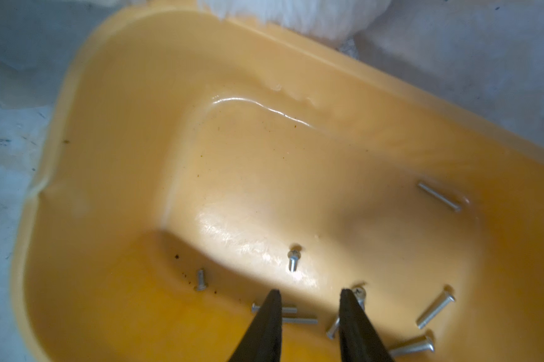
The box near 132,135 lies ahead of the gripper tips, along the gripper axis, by 43 mm.
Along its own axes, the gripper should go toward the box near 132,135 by 86 mm left and 61 mm up.
